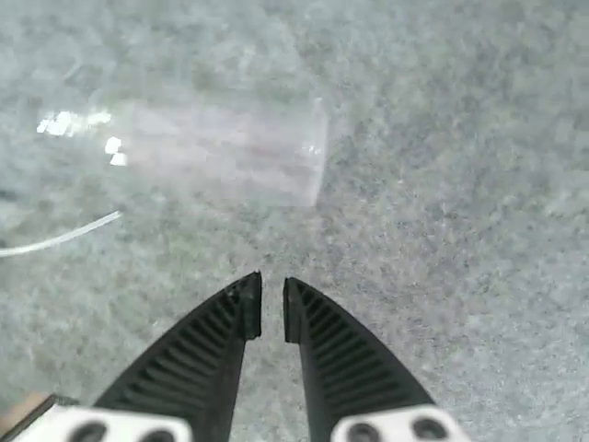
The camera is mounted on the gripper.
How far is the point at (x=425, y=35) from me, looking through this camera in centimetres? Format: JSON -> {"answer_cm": 18.9}
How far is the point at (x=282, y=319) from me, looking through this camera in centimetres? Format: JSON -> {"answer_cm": 22.6}
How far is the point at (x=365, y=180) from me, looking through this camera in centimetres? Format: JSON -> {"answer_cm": 20.6}
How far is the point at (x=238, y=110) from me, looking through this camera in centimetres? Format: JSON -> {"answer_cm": 19.3}
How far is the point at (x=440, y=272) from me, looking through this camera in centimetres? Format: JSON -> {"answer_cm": 22.3}
